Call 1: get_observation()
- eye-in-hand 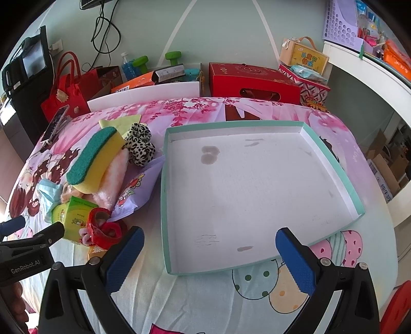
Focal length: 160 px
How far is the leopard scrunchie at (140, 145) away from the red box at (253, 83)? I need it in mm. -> They're about 437 millimeters apart.
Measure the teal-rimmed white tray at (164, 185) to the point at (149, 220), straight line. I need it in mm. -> It's about 51 millimeters.
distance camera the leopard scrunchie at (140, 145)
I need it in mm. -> The camera is 216 millimeters from the leopard scrunchie at (140, 145).
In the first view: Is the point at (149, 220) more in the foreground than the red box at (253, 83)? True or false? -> true
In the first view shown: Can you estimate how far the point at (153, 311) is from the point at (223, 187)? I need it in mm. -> About 188 millimeters apart.
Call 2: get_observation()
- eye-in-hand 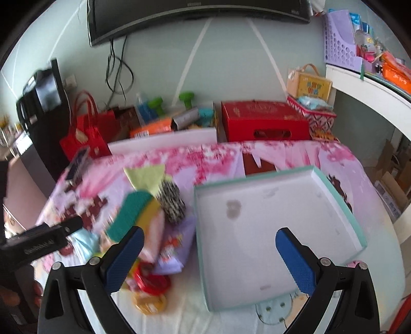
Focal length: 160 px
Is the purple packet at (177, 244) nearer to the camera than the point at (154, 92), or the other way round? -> The purple packet at (177, 244) is the nearer one.
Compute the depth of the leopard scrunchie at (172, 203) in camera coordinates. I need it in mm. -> 273 millimeters or so.
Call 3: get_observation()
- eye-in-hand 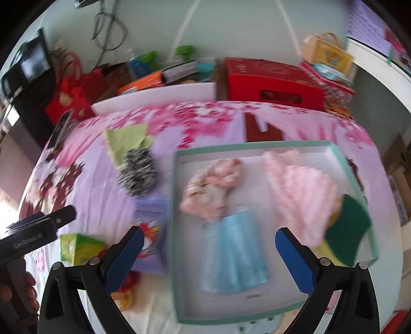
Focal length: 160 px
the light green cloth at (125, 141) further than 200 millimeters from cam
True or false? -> true
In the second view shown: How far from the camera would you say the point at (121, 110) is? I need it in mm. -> About 594 millimeters from the camera.
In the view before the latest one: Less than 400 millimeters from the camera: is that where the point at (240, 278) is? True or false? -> true
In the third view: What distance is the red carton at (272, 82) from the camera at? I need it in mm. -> I'd say 371 millimeters.
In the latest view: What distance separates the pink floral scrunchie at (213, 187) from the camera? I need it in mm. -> Somewhere near 199 millimeters.
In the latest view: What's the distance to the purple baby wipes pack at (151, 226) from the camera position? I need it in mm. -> Maybe 178 millimeters.
